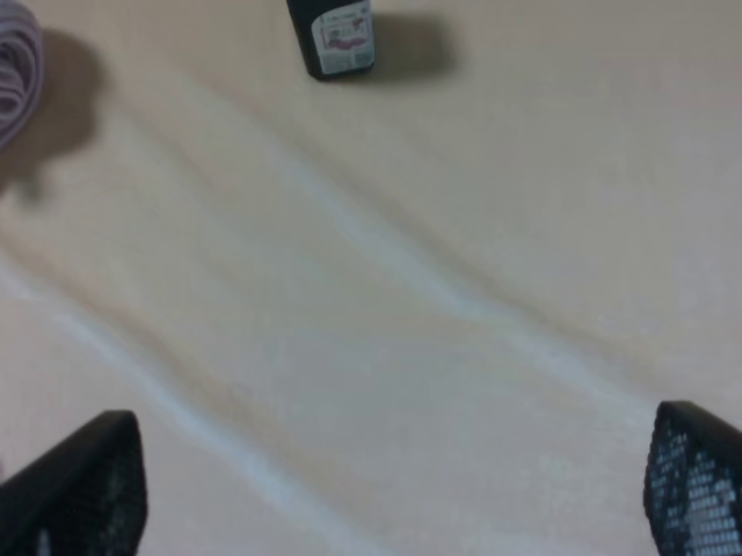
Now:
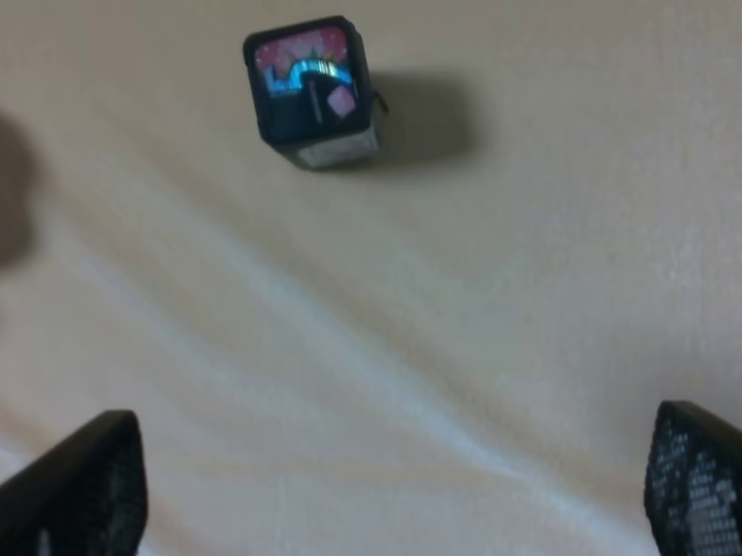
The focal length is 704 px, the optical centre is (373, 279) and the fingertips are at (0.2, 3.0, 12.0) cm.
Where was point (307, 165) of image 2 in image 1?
[317, 60]
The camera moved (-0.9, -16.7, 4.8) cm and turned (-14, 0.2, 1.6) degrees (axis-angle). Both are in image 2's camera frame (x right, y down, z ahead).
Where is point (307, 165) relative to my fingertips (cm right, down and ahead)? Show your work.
Same point in image 1: (317, 60)
Lens distortion: small
With the camera's turn undone = (317, 60) rotated by (14, -0.2, -1.6) degrees = (298, -147)
Parallax in y = -147 − 165 = -312 px
Pixels from centre = -147 − 279 = -426 px
Depth = (focal length × move down − pixels from centre × move ahead) / parallax = (704 × (-16.7) − (-426) × 4.8) / (-312) = (-11756.8 − (-2044.8)) / (-312) = -9712 / (-312) = 31.1 cm
Right of the camera = (x − centre x) × depth / focal length = (307 − 373) × 31.1 / 704 = -2.9 cm
Down from the camera = (y − centre y) × depth / focal length = (165 − 279) × 31.1 / 704 = -5.0 cm
Offset = (right, down, depth) − fingertips = (-2.9, -5.0, 31.1) − (0.2, 3.0, 12.0) = (-3.1, -8.0, 19.1) cm
Would the fingertips close on that exact spot? no
